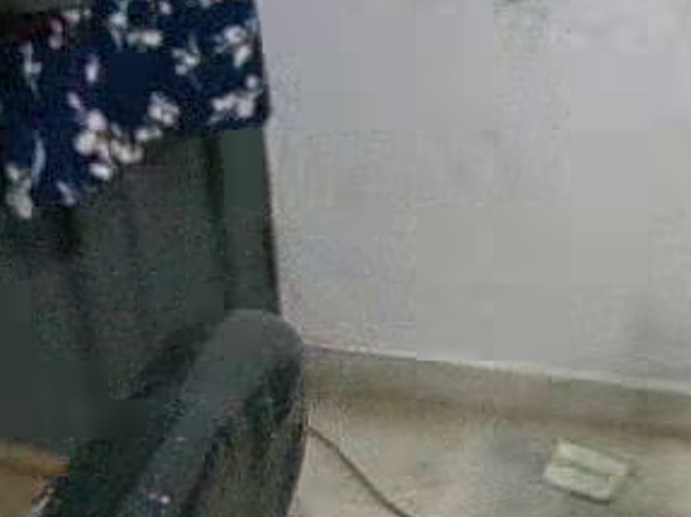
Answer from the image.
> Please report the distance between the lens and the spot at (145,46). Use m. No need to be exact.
approximately 1.01 metres
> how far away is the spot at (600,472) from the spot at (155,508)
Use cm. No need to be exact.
approximately 130 centimetres
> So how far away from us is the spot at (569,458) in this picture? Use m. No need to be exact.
approximately 1.32 metres
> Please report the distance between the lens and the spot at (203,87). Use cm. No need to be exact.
approximately 106 centimetres
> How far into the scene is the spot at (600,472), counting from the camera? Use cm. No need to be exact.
approximately 129 centimetres
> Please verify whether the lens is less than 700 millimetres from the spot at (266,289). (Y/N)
N
